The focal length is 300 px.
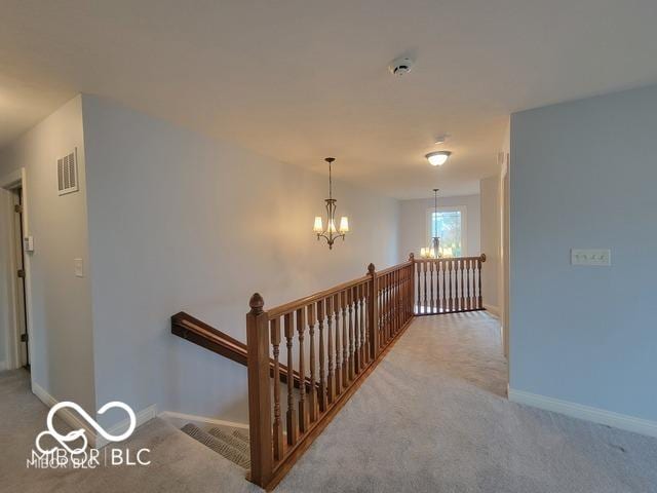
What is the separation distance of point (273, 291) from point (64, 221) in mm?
1960

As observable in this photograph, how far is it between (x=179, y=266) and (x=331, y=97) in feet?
5.69

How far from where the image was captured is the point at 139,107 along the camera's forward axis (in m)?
2.09

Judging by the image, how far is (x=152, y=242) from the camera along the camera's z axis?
2.22m

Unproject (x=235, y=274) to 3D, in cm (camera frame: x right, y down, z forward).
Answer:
(-92, 28, 296)

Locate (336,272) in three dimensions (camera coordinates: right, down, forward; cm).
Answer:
(12, 42, 481)

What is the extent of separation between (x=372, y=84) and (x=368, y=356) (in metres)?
2.40

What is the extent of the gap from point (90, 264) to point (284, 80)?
1663 millimetres

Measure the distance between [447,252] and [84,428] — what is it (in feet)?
18.8

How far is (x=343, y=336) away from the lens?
2.52 metres

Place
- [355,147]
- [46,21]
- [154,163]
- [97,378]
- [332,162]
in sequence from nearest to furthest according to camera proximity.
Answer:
[46,21]
[97,378]
[154,163]
[355,147]
[332,162]

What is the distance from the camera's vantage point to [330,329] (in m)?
2.20

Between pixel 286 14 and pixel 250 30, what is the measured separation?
0.20 metres

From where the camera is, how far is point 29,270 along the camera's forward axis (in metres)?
2.54

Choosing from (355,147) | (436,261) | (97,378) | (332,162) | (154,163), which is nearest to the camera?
(97,378)

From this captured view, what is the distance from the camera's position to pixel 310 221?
420 cm

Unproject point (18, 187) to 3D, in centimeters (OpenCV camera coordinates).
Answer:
(-297, -57, 287)

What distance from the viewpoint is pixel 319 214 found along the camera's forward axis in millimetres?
4422

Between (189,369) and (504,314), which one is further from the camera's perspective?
(504,314)

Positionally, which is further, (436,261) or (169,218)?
(436,261)

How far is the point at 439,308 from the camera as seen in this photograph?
518cm

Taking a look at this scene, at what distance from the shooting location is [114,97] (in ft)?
6.34

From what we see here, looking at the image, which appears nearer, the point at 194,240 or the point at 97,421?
the point at 97,421
